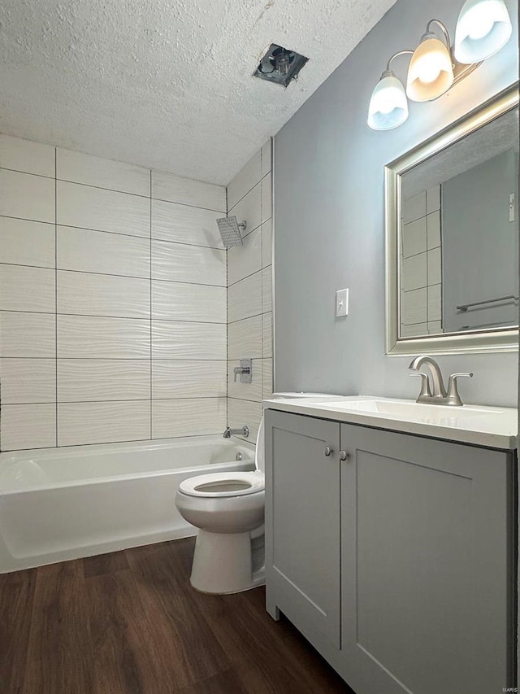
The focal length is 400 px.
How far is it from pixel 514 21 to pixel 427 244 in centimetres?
63

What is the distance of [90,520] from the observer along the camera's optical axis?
2.06 m

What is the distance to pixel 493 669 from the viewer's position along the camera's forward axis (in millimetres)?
708

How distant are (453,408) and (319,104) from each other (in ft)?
5.39

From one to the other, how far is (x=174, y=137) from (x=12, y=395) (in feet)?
6.05

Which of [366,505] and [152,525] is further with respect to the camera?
[152,525]

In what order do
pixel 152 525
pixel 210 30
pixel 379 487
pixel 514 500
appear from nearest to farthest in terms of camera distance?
pixel 514 500 < pixel 379 487 < pixel 210 30 < pixel 152 525

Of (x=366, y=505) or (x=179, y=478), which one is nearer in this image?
(x=366, y=505)

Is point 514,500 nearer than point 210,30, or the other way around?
point 514,500

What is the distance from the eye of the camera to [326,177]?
195 centimetres

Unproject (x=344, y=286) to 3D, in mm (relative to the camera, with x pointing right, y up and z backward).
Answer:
(379, 271, -1822)

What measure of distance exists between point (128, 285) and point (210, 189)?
0.99 meters

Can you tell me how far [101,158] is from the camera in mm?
2711

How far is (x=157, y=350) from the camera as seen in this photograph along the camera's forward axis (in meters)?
2.86

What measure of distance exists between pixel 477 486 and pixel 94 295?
2.51 m

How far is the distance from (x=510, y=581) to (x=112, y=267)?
2.66 metres

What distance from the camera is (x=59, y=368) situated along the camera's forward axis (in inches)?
101

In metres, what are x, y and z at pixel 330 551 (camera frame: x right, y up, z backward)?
(0.20, -0.58, -1.15)

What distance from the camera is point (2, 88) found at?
2031 millimetres

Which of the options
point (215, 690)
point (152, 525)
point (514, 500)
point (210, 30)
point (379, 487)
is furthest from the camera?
point (152, 525)

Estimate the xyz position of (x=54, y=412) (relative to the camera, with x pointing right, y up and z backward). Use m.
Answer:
(-1.29, -0.41, -2.54)

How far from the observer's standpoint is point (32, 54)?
71.0 inches

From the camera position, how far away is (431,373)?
133 centimetres
